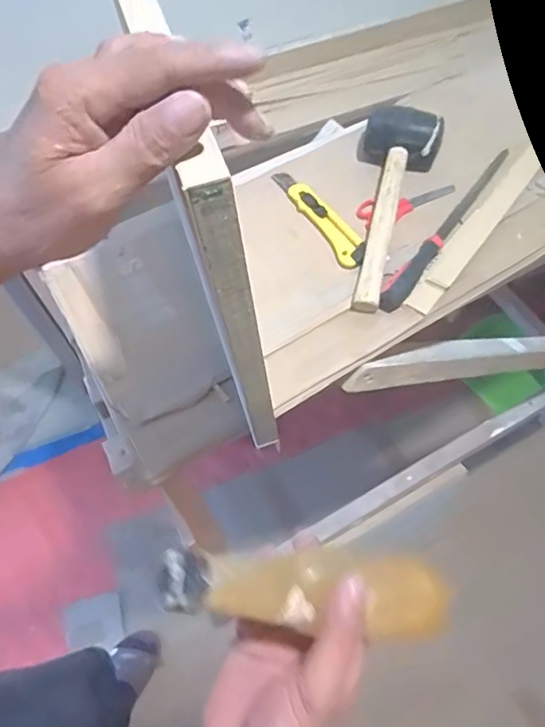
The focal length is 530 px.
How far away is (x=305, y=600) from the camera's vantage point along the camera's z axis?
0.963 ft

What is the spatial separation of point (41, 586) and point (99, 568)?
0.499 feet

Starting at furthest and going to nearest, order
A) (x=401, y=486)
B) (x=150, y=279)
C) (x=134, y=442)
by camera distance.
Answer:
1. (x=401, y=486)
2. (x=150, y=279)
3. (x=134, y=442)

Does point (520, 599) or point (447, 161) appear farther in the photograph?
point (520, 599)

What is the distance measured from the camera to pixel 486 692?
4.129ft

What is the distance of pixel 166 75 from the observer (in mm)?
218

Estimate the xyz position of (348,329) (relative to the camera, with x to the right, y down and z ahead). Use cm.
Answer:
(8.3, -3.7, 57.8)

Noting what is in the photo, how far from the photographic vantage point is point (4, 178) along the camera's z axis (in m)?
0.233

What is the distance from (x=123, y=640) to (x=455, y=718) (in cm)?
79.9

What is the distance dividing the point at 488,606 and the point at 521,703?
0.234 m

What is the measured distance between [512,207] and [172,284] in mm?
417

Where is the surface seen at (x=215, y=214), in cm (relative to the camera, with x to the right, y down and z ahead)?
(-2.6, -6.7, 23.9)

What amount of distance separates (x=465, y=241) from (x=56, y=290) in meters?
0.486

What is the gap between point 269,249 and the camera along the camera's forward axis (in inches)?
24.30

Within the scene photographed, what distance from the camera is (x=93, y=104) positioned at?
218 mm

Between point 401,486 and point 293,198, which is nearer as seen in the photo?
point 293,198

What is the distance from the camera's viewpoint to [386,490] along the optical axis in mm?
1041

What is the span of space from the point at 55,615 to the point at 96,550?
0.567 ft

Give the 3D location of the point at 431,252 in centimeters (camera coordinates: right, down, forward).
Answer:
(17.9, -12.5, 59.9)

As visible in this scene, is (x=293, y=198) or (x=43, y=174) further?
(x=293, y=198)

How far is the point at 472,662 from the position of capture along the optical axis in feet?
4.351

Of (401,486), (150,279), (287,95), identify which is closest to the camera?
(150,279)

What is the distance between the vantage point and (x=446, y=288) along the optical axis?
582 millimetres
